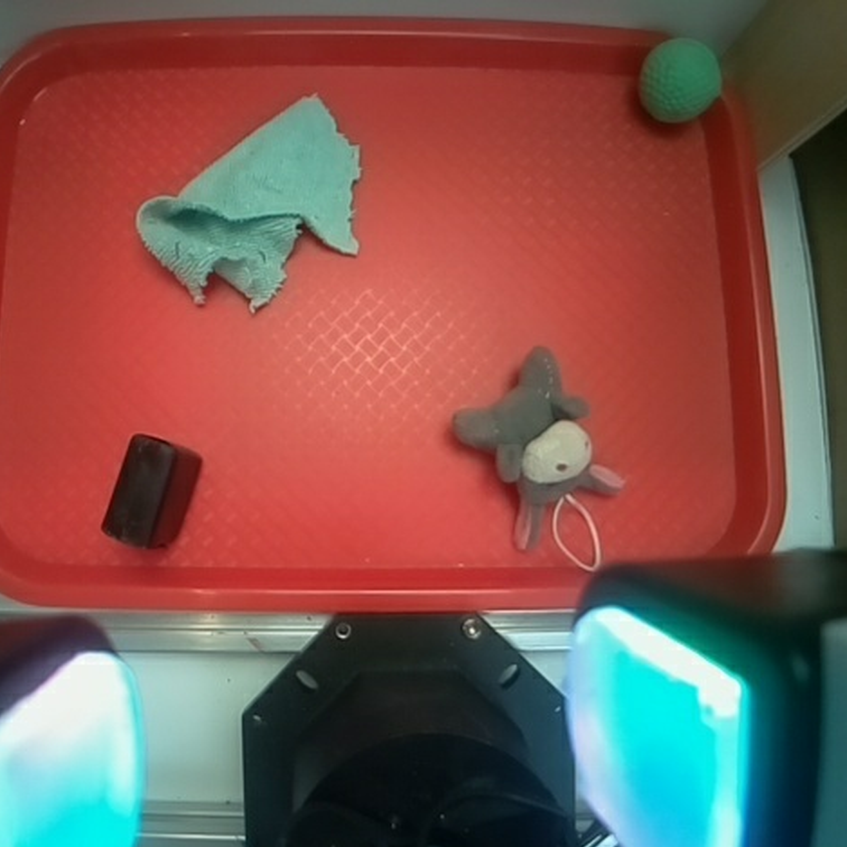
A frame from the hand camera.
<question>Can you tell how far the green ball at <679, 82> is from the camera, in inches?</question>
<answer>approximately 12.1 in</answer>
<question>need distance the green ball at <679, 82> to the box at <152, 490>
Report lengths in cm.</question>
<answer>approximately 34.9 cm</answer>
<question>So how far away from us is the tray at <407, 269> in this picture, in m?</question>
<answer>approximately 0.328 m</answer>
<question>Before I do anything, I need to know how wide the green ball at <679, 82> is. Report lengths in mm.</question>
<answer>approximately 45 mm</answer>
